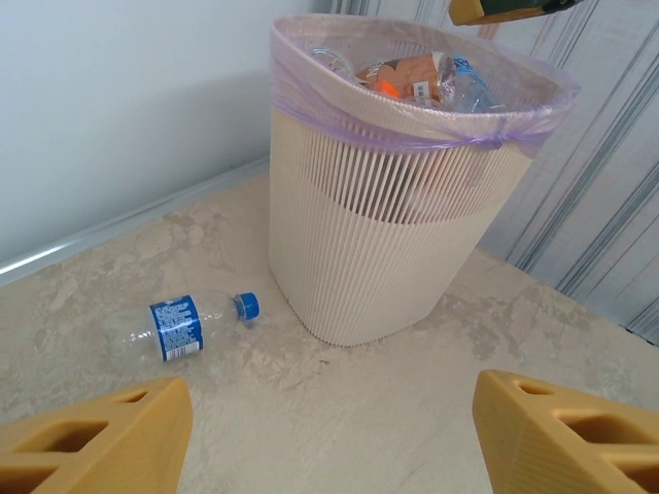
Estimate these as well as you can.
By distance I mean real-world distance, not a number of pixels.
- distance the spot at pixel (446, 82) to the spot at pixel (345, 316): 26.4 centimeters
- depth excess of the spot at pixel (571, 142) over the spot at pixel (345, 316): 15.2 centimeters
- the spot at pixel (501, 244) z distance from camera: 72.6 centimeters
- camera-nearest of the spot at pixel (446, 82) and the spot at pixel (463, 160): the spot at pixel (463, 160)
- line length the spot at pixel (463, 160) to the spot at pixel (220, 230): 38.7 centimeters
